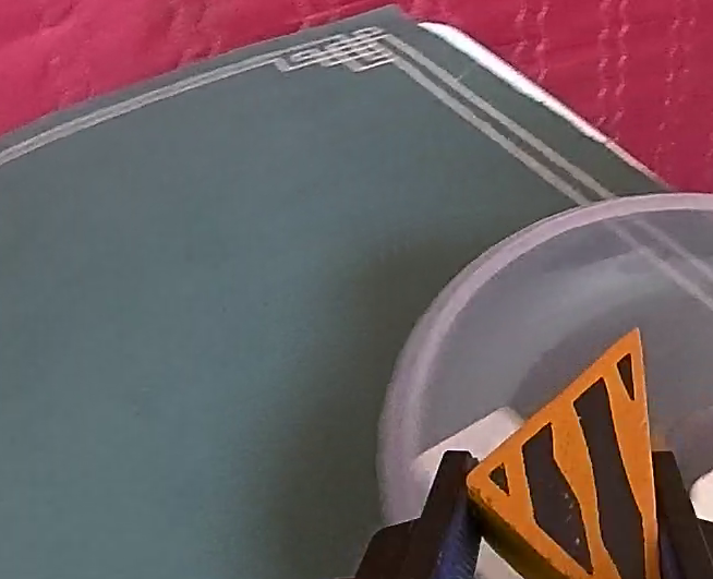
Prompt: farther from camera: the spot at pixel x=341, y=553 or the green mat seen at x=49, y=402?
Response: green mat seen at x=49, y=402

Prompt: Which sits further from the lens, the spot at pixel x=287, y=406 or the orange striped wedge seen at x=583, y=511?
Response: spot at pixel x=287, y=406

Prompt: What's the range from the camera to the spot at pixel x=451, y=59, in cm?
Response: 43.1

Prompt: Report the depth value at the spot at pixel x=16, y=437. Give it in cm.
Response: 24.1

